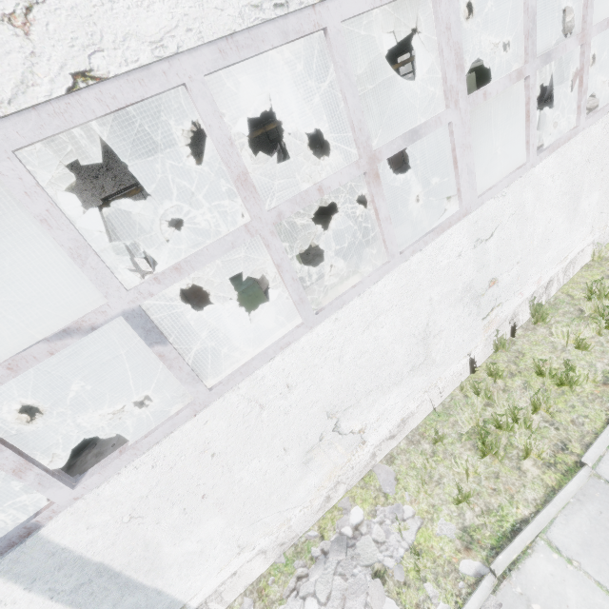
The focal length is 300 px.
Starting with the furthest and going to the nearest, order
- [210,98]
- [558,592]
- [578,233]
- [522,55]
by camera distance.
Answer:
[578,233]
[522,55]
[558,592]
[210,98]

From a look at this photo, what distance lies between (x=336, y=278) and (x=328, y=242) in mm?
3166

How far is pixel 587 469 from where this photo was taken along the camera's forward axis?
3492 millimetres

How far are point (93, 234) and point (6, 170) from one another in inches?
721

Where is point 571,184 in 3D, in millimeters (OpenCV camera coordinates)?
(4390, -1980, 5008)

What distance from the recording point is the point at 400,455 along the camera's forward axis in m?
4.57

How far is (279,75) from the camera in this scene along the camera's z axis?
19.2m

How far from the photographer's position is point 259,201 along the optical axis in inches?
103

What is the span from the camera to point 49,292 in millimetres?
14883

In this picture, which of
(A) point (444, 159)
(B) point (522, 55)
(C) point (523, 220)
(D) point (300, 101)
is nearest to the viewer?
(B) point (522, 55)

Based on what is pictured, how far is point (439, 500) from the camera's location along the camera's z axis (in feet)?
12.9

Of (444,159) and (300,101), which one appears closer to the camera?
(444,159)

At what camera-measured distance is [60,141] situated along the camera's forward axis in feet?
35.4

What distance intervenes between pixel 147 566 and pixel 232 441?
1.52m

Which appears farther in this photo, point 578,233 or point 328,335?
point 578,233

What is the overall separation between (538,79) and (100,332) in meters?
22.2

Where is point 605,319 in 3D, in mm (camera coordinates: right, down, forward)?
(4764, 233, 4816)

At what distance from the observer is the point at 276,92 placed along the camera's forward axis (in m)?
19.4

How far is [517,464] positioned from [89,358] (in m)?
12.7

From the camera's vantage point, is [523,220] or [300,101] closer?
[523,220]

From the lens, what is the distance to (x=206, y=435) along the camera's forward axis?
3002 mm

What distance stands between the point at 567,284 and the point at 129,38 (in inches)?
297

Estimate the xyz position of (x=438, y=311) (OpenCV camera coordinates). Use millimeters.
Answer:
(1868, 100, 4254)
